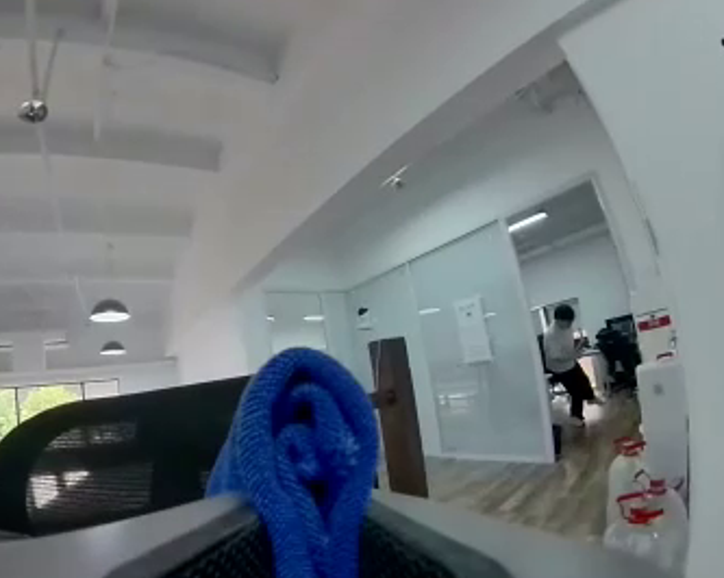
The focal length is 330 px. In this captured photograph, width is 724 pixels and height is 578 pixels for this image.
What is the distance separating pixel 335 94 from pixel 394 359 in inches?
63.94

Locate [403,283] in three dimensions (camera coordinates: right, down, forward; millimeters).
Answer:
(518, -71, 4148)

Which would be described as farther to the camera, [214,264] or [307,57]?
[214,264]

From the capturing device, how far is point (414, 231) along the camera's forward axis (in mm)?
3832

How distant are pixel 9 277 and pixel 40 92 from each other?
12.427 ft

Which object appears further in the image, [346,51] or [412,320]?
[412,320]

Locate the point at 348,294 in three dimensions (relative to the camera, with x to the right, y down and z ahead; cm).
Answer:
(-18.7, 7.7, 484.8)

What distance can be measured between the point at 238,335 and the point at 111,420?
11.885 ft

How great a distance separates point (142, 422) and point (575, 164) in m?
3.353

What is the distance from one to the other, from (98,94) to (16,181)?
5.074 feet

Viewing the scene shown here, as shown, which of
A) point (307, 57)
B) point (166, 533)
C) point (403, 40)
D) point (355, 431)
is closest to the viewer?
point (166, 533)

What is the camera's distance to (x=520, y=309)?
10.126 ft

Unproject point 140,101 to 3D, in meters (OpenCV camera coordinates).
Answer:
(-1.916, -1.772, 2.397)

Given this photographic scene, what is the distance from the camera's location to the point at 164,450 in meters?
0.198

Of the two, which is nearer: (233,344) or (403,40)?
(403,40)

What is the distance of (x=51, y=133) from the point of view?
2223 mm

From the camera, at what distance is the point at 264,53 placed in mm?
2384

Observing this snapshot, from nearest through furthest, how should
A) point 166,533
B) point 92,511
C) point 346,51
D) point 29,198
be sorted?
point 166,533, point 92,511, point 346,51, point 29,198

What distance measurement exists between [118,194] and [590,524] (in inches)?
208.26

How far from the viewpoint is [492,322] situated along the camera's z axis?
129.67 inches

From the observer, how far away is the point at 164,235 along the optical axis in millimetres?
4064

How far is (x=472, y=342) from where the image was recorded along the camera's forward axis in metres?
3.425

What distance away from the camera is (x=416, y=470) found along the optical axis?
1.579 meters
